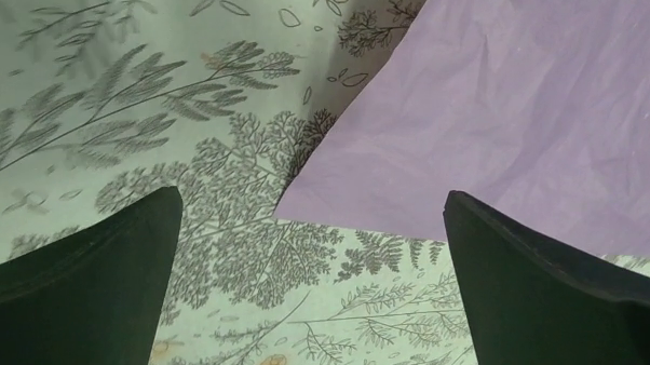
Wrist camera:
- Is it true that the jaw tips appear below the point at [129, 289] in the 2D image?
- no
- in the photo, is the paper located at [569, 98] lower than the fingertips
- no
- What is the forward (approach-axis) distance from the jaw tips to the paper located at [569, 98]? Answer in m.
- 0.095 meters
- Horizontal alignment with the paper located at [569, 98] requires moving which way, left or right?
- right
